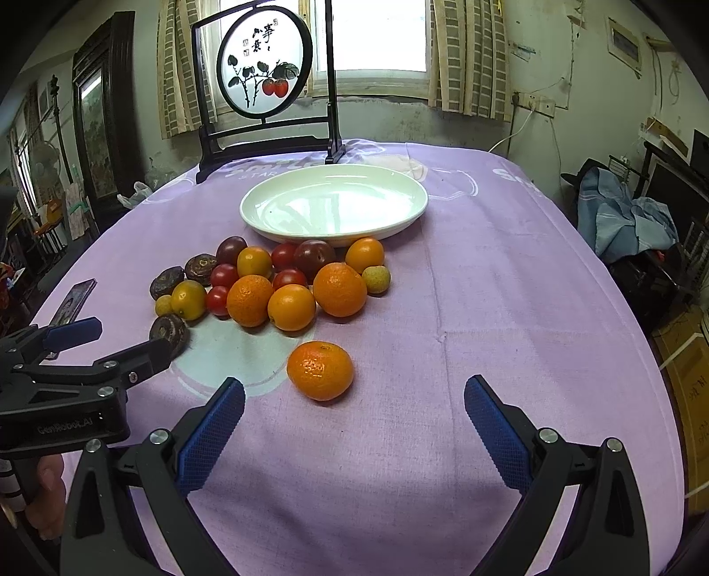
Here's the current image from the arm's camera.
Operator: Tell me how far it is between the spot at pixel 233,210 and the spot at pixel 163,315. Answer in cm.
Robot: ~25.5 cm
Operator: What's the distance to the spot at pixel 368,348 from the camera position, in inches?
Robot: ~8.2 in
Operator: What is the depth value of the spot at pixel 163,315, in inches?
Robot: ~8.1 in
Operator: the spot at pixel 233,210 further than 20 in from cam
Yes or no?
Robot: no
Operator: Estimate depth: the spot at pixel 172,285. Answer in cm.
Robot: ~24.8 cm
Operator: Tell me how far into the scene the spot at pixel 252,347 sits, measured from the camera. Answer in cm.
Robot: ~21.0 cm
